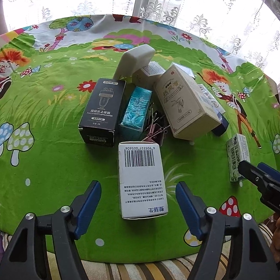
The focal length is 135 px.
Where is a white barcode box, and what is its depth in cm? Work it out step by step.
Pixel: (141, 179)
Edge pixels: (119, 181), (164, 177)
Apparent size = √((164 - 119)² + (181 - 177)²) = 45 px
Real size ≈ 4.0 cm
Depth = focal length · real size / apparent size = 135 · 4.0 / 45 = 12.0 cm
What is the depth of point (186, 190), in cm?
9.5
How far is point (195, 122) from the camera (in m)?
0.14
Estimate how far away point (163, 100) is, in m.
0.18
